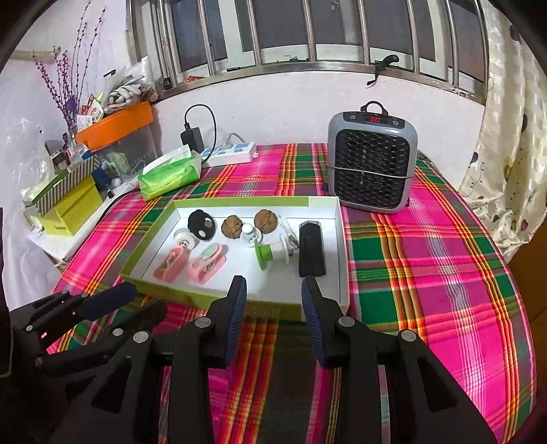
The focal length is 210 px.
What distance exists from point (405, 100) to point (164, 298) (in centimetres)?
64.0

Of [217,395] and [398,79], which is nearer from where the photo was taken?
[217,395]

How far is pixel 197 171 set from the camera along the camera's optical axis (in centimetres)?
38.7

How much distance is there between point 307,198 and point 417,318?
0.187 meters

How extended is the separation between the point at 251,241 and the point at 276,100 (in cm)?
42.2

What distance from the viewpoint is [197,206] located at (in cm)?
29.3

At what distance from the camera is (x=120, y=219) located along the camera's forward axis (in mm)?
348

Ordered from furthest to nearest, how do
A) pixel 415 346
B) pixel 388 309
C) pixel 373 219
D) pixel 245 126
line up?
pixel 245 126
pixel 373 219
pixel 388 309
pixel 415 346

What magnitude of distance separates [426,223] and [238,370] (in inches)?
11.62

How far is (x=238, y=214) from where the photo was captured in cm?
29.1

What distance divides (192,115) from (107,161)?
0.987 ft

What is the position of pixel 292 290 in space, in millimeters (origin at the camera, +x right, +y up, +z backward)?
(19, -60, -200)

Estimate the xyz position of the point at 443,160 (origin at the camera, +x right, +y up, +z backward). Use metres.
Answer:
(0.509, 0.204, -0.445)

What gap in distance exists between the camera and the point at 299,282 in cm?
20.5

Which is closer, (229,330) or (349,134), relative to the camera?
(229,330)

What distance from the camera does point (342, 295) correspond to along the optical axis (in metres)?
0.171

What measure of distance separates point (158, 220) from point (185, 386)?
10.32 inches

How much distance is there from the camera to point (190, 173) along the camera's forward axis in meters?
0.381

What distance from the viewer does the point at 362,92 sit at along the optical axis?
408 millimetres

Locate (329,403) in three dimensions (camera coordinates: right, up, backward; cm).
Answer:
(4.3, -13.3, -11.6)

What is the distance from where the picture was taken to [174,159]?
15.32 inches

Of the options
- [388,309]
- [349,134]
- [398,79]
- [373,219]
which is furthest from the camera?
[398,79]

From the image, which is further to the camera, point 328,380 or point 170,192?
point 170,192
